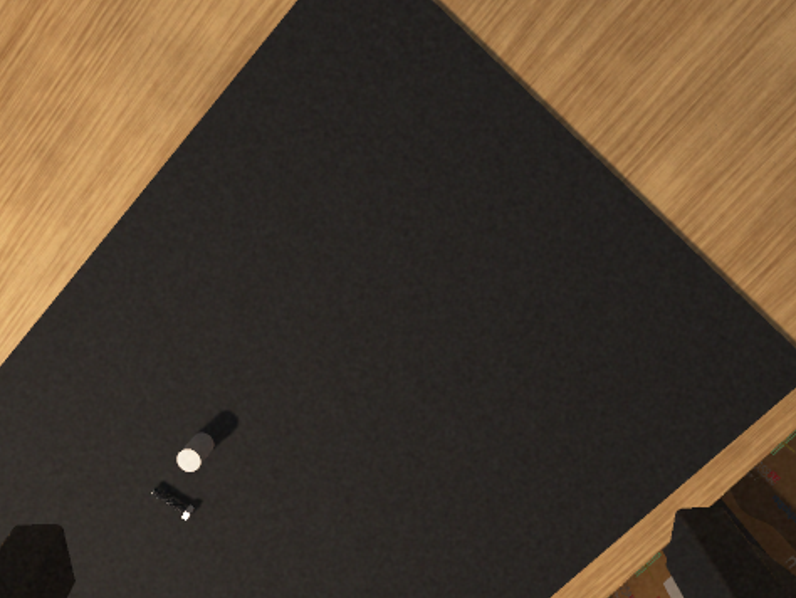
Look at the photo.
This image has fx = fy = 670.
Give the lateral move that would center the gripper on the bolt. [m] Tell me briefly.
=> Best guess: 0.129 meters left.
how far the cap from gripper fingers
[m] Tell me briefly.
=> Around 0.338 meters to the cap.
how far away is the bolt from the camera in this shot
[m] Answer in a sentence.
=> Its depth is about 0.449 meters.
left shift needed to align gripper with the spot at pixel (246,241)? Write 1 for yes and 0 for no.
=> 1
